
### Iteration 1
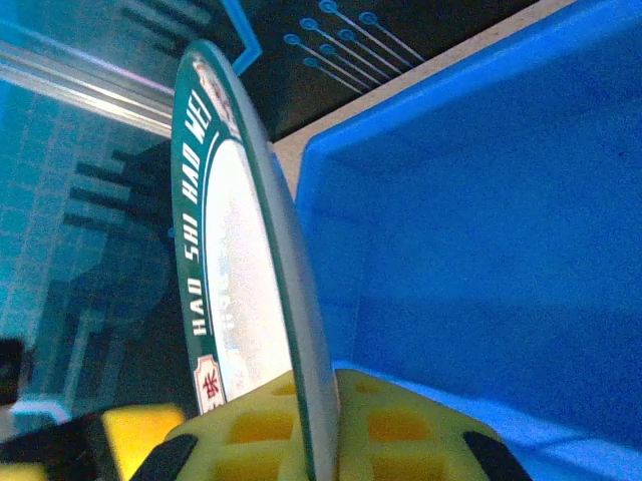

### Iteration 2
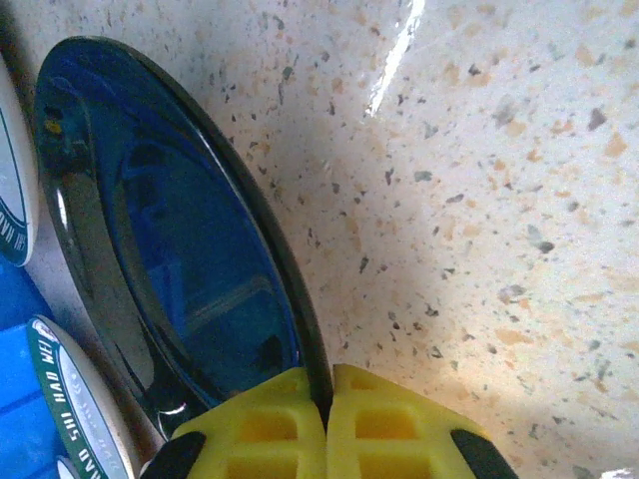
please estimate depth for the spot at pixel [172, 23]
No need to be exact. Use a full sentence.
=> By my estimate, the spot at pixel [172, 23] is 110 mm from the camera.
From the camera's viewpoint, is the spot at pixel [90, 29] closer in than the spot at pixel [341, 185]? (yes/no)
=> No
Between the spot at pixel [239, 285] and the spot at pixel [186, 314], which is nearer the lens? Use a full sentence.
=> Between the spot at pixel [186, 314] and the spot at pixel [239, 285], the one closer to the camera is the spot at pixel [239, 285].
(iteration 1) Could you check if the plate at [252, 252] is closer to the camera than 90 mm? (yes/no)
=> No
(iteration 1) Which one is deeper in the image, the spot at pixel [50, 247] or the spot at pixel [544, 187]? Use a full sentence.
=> Of the spot at pixel [544, 187] and the spot at pixel [50, 247], the one farther from the camera is the spot at pixel [50, 247].
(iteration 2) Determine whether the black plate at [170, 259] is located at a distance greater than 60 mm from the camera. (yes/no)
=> Yes
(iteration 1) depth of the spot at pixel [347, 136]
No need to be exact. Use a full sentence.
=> In camera coordinates, the spot at pixel [347, 136] has a depth of 376 mm.
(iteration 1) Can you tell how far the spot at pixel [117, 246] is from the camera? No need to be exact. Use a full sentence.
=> The spot at pixel [117, 246] appears at a camera distance of 657 mm.
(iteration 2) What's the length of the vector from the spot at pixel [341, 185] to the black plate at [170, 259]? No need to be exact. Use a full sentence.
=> The Euclidean distance from the spot at pixel [341, 185] to the black plate at [170, 259] measures 69 mm.
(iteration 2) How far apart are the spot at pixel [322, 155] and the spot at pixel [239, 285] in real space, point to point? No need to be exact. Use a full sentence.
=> The real-world distance between the spot at pixel [322, 155] and the spot at pixel [239, 285] is approximately 45 mm.
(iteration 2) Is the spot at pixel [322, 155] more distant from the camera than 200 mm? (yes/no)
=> No
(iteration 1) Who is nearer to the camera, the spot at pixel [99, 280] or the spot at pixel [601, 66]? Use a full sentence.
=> Comparing the spot at pixel [99, 280] with the spot at pixel [601, 66], the nearer to the camera is the spot at pixel [601, 66].
